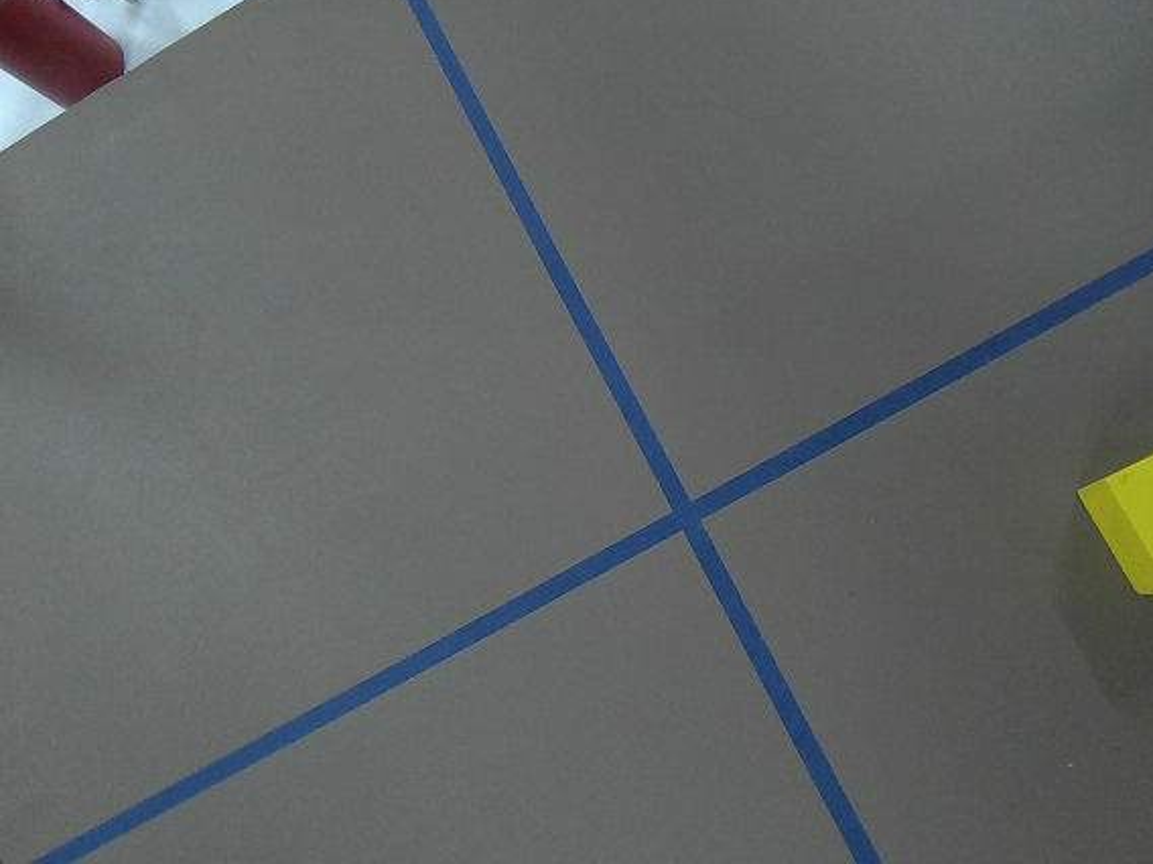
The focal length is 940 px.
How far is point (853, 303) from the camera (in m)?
0.464
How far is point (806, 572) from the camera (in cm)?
44.3
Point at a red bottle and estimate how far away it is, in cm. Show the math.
Position in the image: (51, 47)
Edges: (14, 75), (67, 6)
Apparent span = sqrt((67 - 14)^2 + (75 - 6)^2) = 87 px
Actual span: about 6.0 cm
Depth = focal length * actual span / apparent span = 940 * 6.0 / 87 = 64.8 cm
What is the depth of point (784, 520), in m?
0.450
